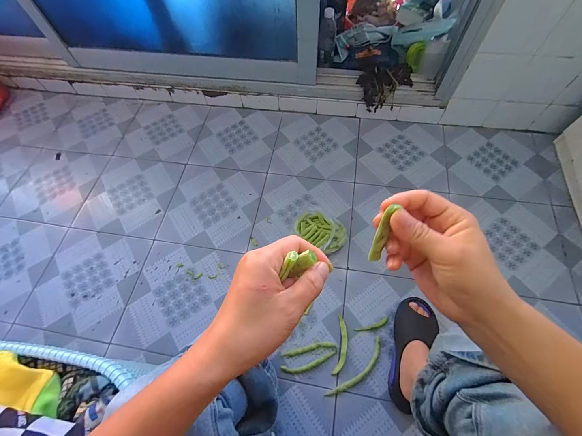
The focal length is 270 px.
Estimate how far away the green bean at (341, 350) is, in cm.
68.8
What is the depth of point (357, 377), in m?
0.66
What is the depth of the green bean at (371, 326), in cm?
70.4
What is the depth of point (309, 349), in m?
0.69
